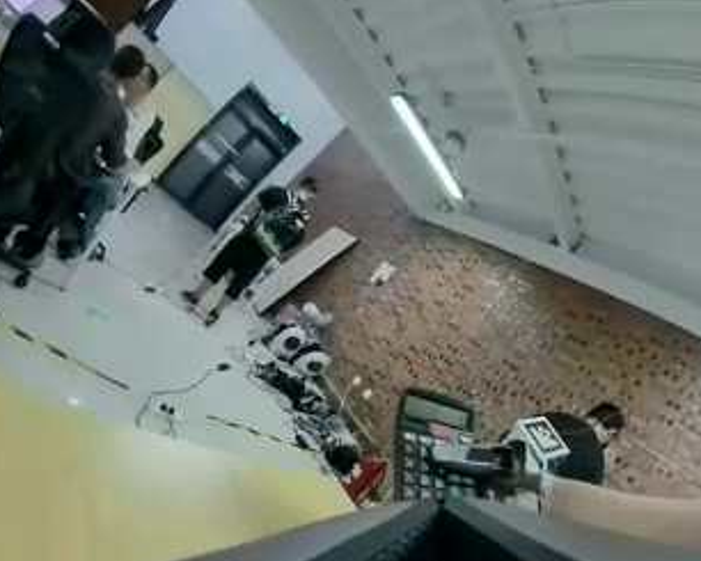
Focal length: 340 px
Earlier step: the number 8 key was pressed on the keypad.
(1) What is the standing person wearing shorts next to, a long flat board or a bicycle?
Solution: A long flat board
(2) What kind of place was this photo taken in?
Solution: It was taken indoors, in a large workspace with a brick wall and a pale floor.
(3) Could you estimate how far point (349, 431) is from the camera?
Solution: 10.3 ft.
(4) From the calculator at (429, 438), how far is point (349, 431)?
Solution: About 10.0 ft.
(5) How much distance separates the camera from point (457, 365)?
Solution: Roughly 9.6 ft.
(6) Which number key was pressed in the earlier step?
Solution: The number 8 key was pressed.
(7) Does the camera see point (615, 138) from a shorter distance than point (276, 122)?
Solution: yes
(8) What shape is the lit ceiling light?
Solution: It is a long, thin, straight strip.
